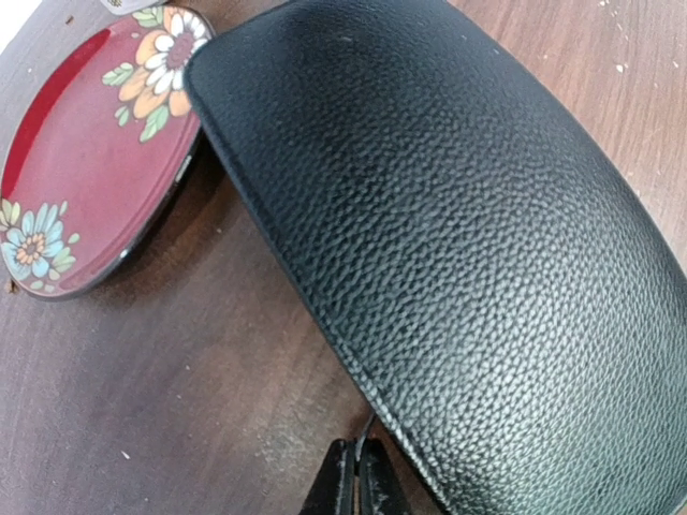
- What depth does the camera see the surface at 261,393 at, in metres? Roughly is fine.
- Roughly 0.12 m.
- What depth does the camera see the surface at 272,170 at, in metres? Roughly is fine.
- Roughly 0.08 m.
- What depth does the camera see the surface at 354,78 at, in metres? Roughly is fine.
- Roughly 0.09 m.
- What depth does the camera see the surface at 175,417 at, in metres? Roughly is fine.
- Roughly 0.12 m.
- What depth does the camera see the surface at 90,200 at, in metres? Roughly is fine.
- Roughly 0.14 m.
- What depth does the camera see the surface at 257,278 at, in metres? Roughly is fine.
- Roughly 0.12 m.
